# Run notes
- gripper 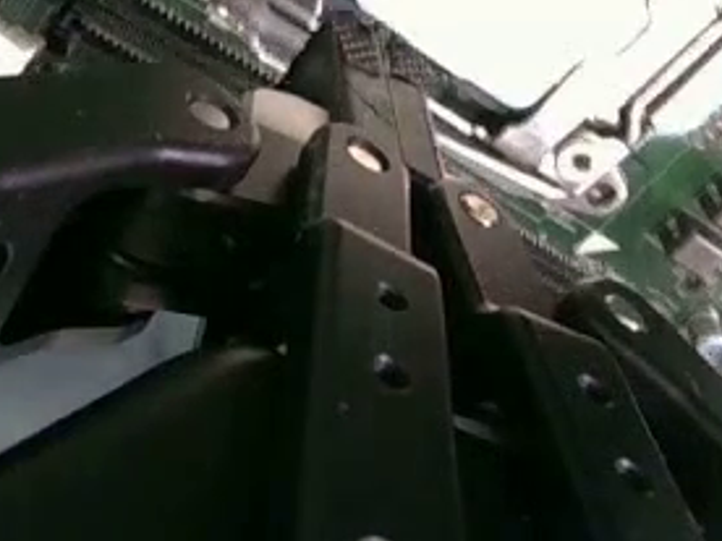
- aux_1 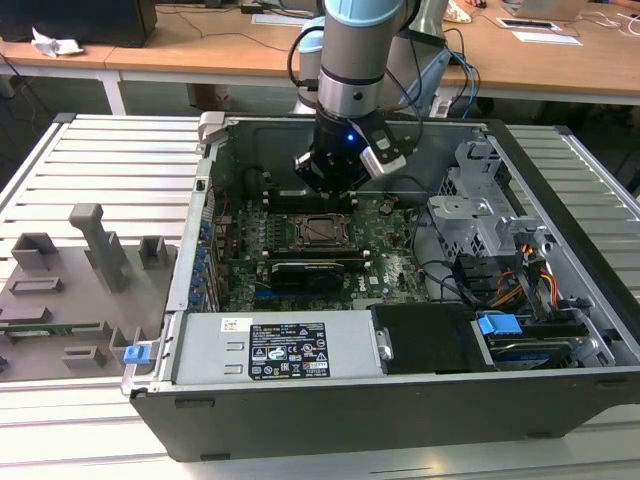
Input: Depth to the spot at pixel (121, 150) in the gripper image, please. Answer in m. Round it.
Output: Approx. 0.10 metres
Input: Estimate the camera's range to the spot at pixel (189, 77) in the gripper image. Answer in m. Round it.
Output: Approx. 0.11 metres
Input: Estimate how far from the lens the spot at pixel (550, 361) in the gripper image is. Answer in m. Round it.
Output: Approx. 0.10 metres
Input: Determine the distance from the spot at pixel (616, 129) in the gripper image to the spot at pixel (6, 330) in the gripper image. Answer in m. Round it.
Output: Approx. 0.12 metres
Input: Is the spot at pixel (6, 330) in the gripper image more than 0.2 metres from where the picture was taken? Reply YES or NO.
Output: NO
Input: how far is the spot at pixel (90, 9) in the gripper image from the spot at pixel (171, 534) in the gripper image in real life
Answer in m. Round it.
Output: Approx. 0.11 metres
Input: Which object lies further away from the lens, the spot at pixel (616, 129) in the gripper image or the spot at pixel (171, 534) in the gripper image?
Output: The spot at pixel (616, 129) in the gripper image
